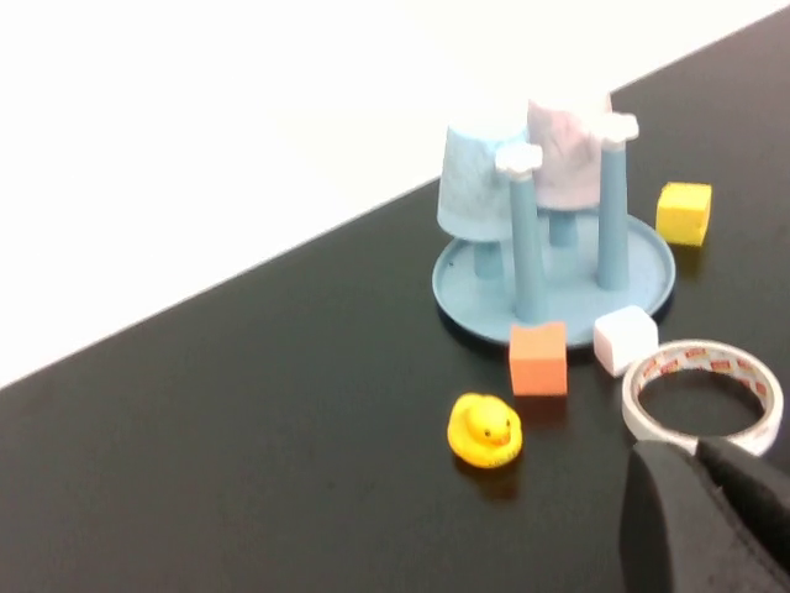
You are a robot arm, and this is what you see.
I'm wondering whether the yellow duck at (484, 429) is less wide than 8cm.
Yes.
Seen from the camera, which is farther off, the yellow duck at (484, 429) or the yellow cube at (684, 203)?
The yellow cube.
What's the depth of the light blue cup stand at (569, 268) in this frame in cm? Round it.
About 67cm.
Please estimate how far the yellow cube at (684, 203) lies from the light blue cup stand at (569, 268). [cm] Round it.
About 11cm.
